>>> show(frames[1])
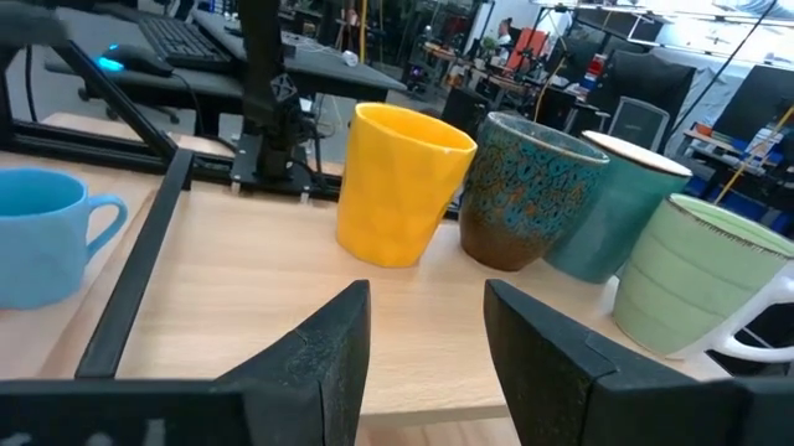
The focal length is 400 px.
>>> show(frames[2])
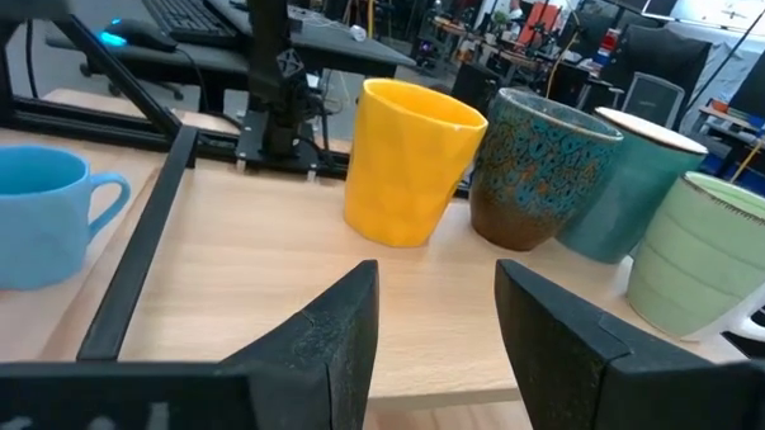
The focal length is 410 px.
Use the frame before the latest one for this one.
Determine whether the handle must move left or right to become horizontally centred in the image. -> right
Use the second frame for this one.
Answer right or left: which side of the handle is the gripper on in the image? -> right
